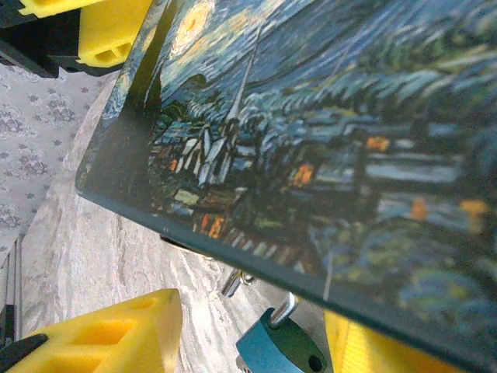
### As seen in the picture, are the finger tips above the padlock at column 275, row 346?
Yes.

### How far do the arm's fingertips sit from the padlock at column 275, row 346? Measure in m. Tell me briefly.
The distance separating the padlock at column 275, row 346 from the fingertips is 0.015 metres.

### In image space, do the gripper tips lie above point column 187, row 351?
Yes.

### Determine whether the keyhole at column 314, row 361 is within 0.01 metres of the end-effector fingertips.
no

